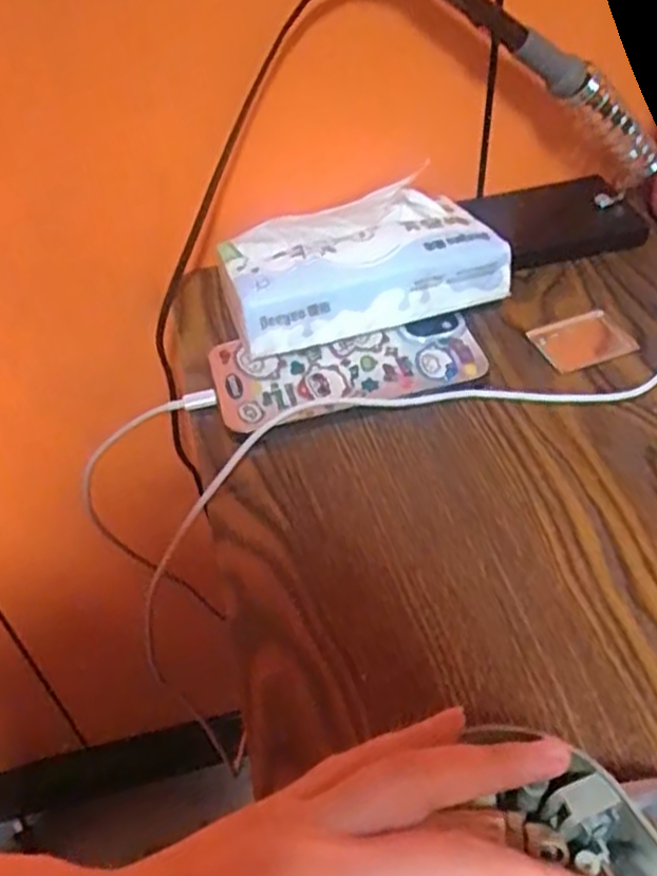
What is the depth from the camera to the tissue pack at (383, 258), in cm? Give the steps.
Edges: (228, 308), (504, 239)
Physical size across the line of sight ≈ 16.0 cm
Size in the image = √((504 - 228)² + (308 - 239)²) = 284 px
Focal length ≈ 790 px
Depth = focal length · physical size / size in the image = 790 · 16.0 / 284 = 44.5 cm
